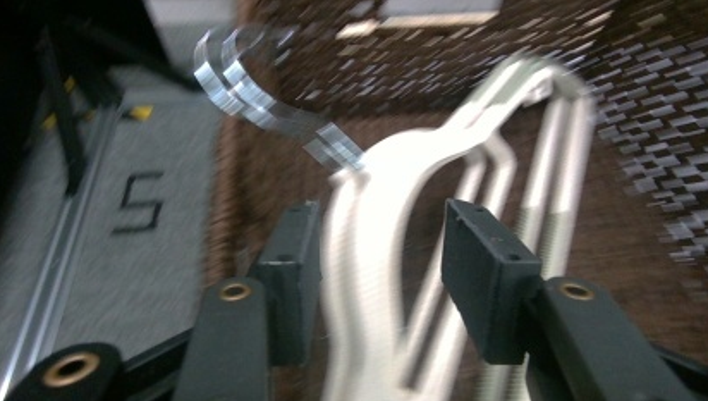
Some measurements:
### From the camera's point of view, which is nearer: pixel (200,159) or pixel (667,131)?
Pixel (667,131).

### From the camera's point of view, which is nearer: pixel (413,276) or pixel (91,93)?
Pixel (413,276).

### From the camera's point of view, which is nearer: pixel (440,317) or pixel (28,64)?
Pixel (440,317).

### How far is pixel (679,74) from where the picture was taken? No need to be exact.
About 227 millimetres.

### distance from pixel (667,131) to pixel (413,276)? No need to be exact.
About 188 millimetres.

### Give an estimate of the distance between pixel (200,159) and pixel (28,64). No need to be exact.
About 413 millimetres.

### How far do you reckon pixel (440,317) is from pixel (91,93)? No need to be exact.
About 1107 millimetres.

